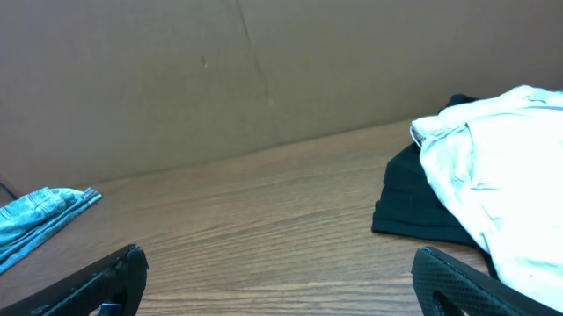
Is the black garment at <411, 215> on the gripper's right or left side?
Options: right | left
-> right
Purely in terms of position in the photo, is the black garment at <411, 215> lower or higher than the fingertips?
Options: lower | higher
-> higher
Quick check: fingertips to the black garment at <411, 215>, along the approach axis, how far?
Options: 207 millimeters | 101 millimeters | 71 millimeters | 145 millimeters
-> 207 millimeters
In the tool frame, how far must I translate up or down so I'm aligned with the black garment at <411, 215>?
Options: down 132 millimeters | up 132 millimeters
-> down 132 millimeters
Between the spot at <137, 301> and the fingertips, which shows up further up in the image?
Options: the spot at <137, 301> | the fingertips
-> the fingertips
